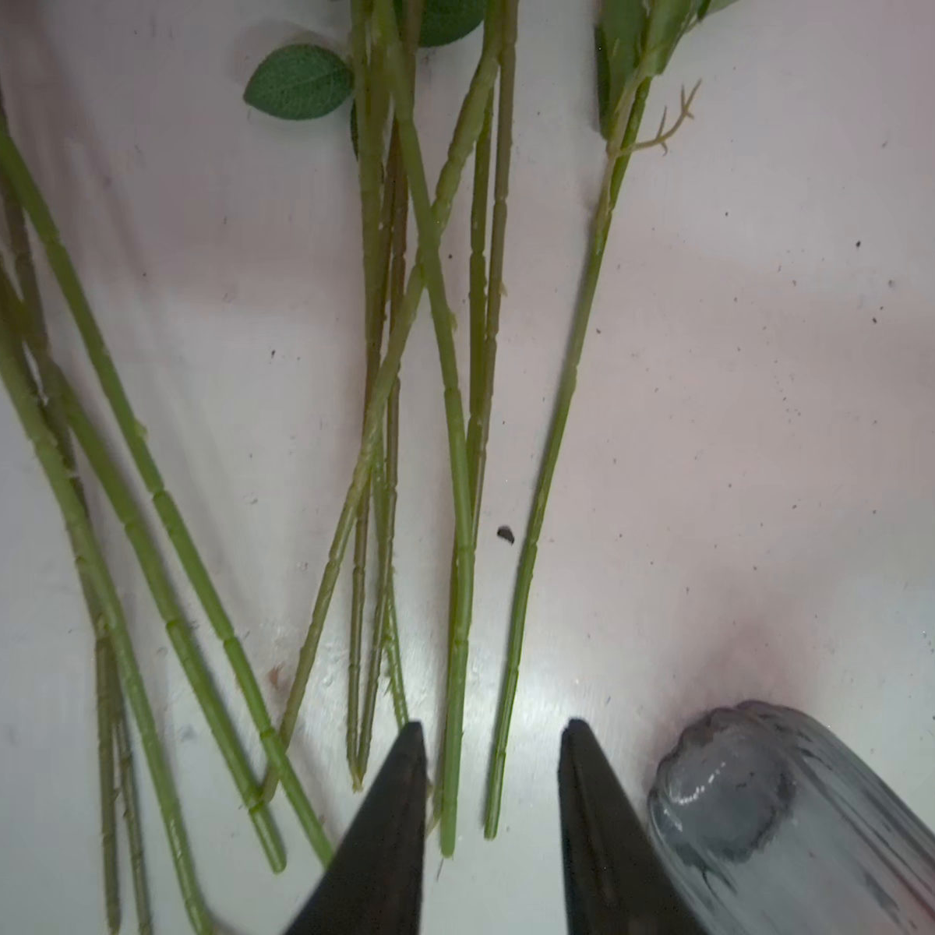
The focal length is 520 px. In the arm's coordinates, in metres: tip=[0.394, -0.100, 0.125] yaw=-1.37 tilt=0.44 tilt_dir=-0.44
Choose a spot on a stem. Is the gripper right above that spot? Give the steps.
Stem: pixel (626, 128)
Spot straight below the gripper: (407, 565)
Gap right in the picture ≈ 0.080 m
Gap up in the picture ≈ 0.151 m
Picture right, in the arm's axes = (cos(yaw), sin(yaw)) = (cos(-1.37), sin(-1.37)) = (0.199, -0.980)
Picture up, in the arm's axes = (-sin(yaw), cos(yaw)) = (0.980, 0.199)
Move = gap right × picture right + gap up × picture up = 0.080 × (0.199, -0.980) + 0.151 × (0.980, 0.199) = (0.164, -0.048) m
Goal = tip + move = (0.394, -0.100) + (0.164, -0.048) = (0.558, -0.148) m
Length of the move = √(0.164² + (-0.048)²) = 0.171 m
Lined up (within 0.02 m)? 0.171 ≥ 0.02, so no
